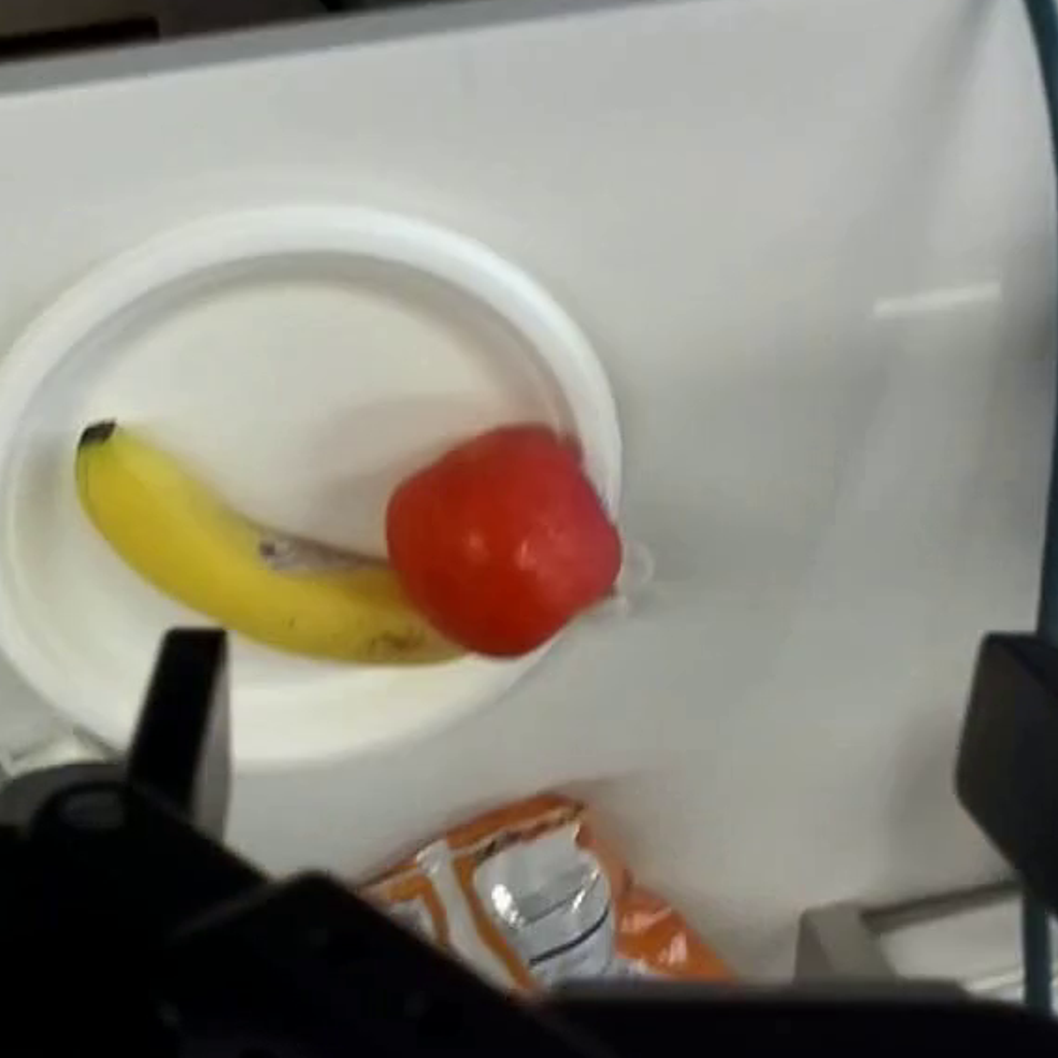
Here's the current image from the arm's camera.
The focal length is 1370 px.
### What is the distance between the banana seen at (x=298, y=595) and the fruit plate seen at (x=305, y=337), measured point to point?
8.6 centimeters.

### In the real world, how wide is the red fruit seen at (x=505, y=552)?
6.8 centimeters.

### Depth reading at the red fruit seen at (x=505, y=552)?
42.5 centimeters.

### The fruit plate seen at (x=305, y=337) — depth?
44.5 centimeters.

